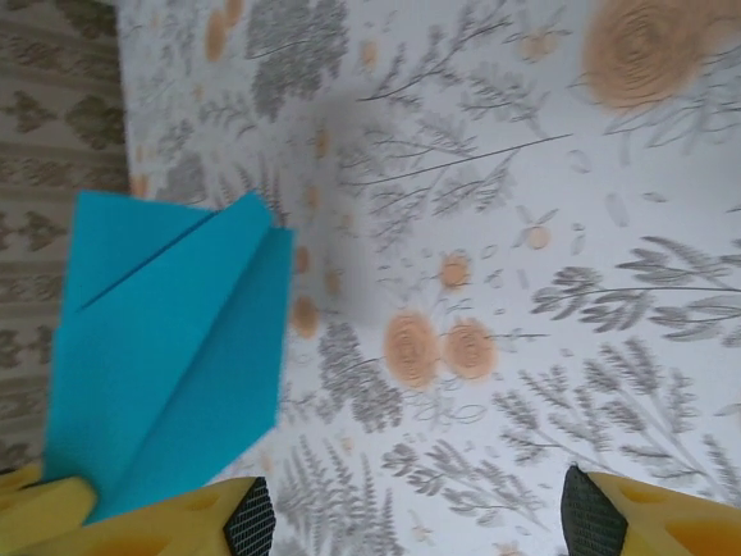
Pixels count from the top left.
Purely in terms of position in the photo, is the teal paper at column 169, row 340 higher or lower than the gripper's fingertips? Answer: Higher.
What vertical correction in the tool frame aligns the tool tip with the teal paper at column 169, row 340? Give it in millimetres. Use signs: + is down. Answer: 33
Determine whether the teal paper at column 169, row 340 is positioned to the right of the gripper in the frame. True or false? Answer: False.
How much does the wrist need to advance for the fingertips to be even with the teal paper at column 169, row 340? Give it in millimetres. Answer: 122
